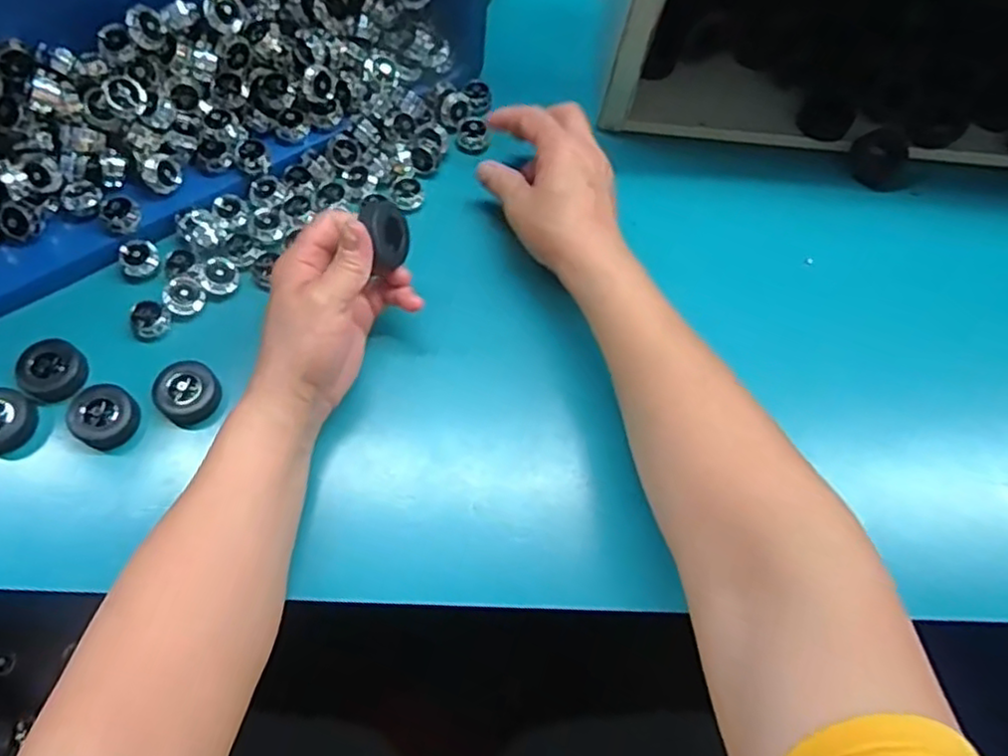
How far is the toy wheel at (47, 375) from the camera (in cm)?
40.7
